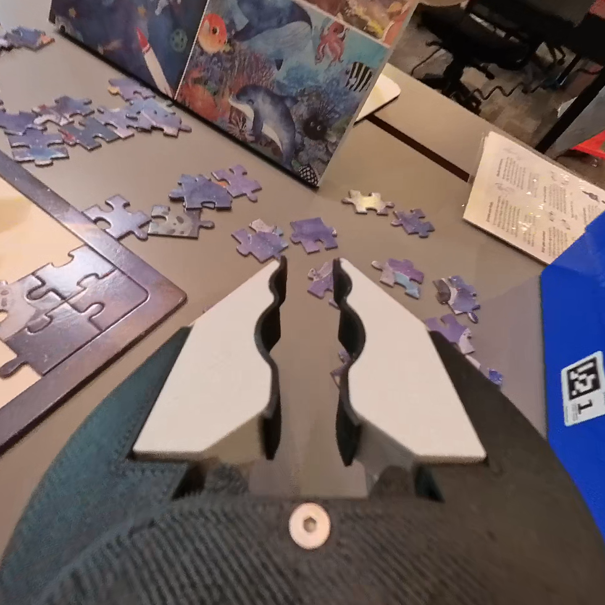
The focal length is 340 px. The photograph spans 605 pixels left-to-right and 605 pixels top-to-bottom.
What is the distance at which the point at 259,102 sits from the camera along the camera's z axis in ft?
0.914

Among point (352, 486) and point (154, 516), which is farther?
point (352, 486)

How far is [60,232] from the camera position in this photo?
0.209 m

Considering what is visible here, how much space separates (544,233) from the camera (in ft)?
1.099

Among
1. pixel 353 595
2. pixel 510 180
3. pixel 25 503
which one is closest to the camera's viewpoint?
pixel 353 595

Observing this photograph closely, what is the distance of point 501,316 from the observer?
0.260 m

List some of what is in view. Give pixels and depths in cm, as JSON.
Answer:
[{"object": "picture box", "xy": [257, 63], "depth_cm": 27.0}, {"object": "printed sheet", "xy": [532, 202], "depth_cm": 36.3}]

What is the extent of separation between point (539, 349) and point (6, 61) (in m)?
0.484

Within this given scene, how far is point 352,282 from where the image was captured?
114 mm

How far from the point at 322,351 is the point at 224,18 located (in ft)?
0.910

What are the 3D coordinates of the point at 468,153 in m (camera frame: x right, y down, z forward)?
(0.199, -0.178, 0.392)

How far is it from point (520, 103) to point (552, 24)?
160.4 centimetres

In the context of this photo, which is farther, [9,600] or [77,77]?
[77,77]

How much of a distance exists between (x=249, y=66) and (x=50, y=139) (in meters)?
0.160

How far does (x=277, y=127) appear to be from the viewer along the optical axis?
0.917 ft

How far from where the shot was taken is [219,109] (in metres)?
0.291

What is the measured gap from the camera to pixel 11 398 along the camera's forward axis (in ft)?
0.520

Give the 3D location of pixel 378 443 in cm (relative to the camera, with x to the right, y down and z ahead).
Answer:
(1.6, 2.8, 6.9)
